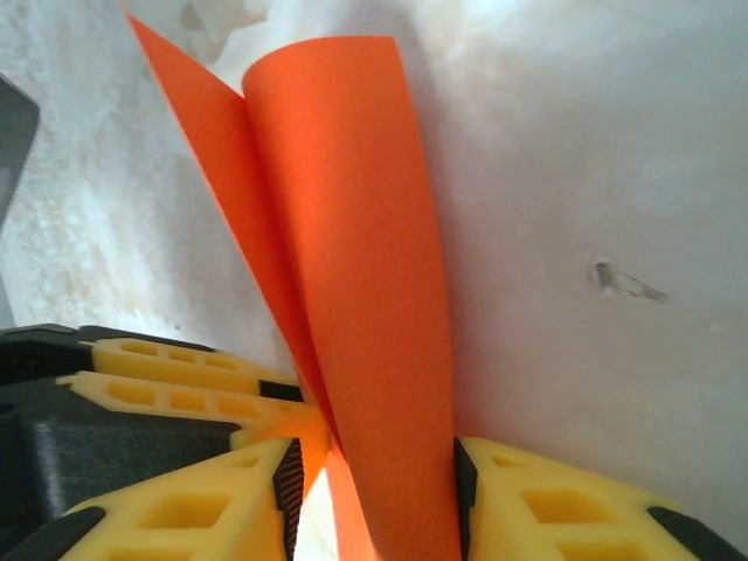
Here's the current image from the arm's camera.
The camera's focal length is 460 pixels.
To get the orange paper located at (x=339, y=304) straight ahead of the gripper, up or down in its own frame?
up
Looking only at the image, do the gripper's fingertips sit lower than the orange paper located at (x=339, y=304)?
yes
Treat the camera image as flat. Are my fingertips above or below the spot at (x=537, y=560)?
above
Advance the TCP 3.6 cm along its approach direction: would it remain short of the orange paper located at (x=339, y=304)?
no
